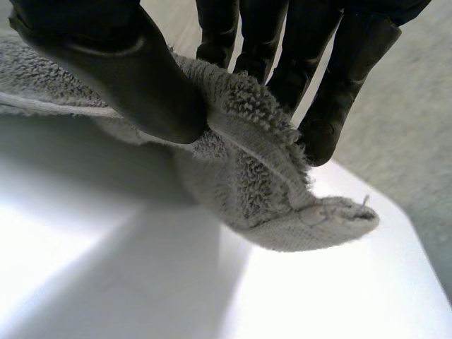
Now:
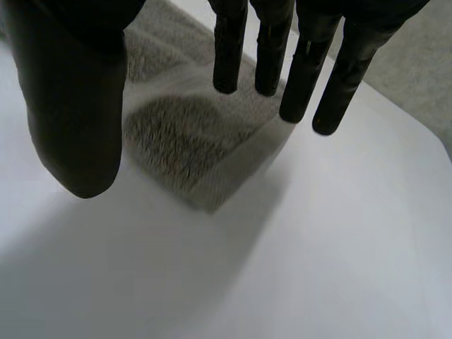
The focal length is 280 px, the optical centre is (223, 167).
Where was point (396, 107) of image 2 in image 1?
[362, 183]
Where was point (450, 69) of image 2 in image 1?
[405, 149]
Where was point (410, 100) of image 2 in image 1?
[374, 176]
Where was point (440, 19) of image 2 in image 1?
[390, 107]
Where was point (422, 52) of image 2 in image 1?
[379, 134]
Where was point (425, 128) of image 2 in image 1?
[391, 204]
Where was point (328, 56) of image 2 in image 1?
hidden
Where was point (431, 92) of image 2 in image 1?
[392, 169]
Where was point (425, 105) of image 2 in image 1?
[388, 181]
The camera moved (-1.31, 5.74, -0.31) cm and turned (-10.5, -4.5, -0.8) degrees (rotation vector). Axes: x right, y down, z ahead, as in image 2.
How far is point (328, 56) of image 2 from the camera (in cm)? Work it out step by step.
Match in image 1: hidden, so can't triangulate
Estimated depth ~ 60.6 cm
